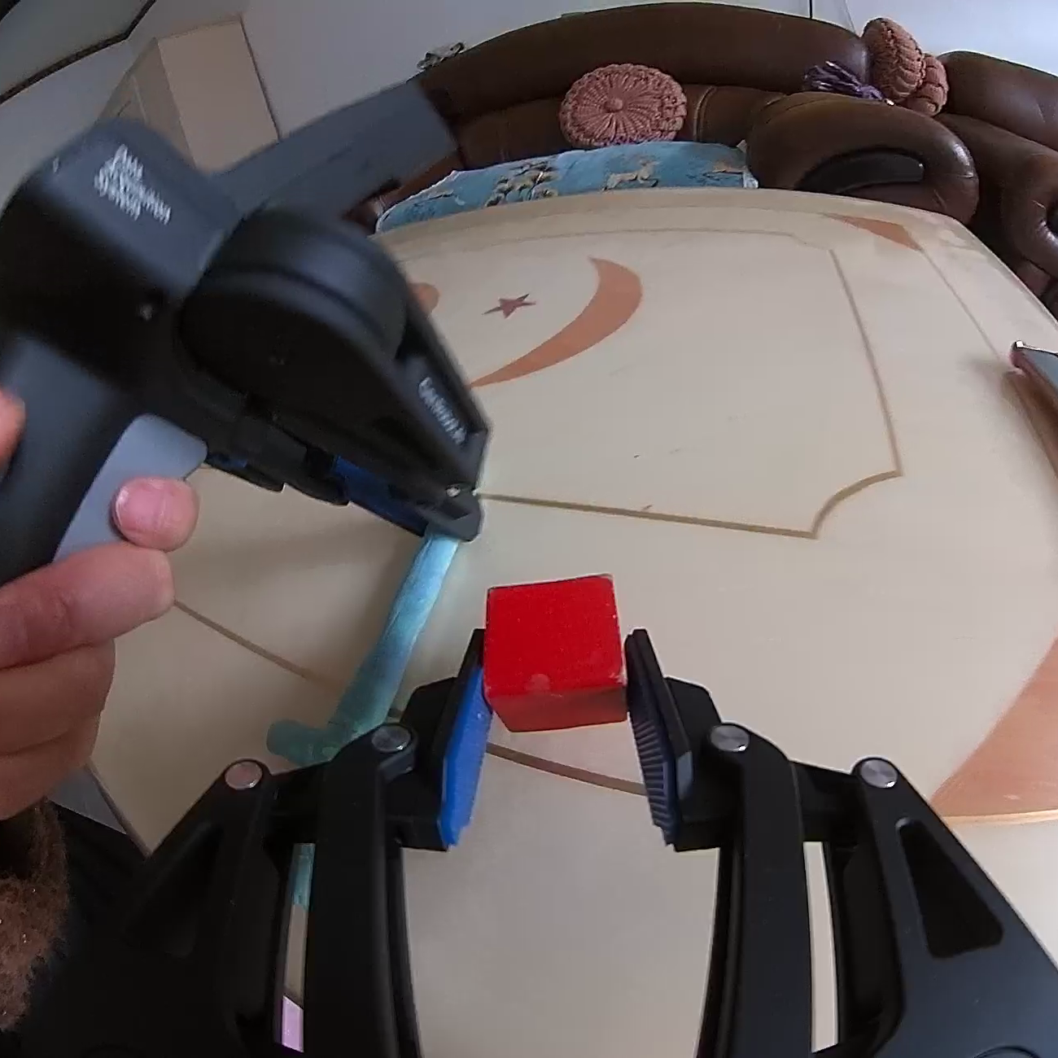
To grasp the red block at (555, 662), the gripper must open about 0.03m.
The depth at the red block at (555, 662) is 0.10m.
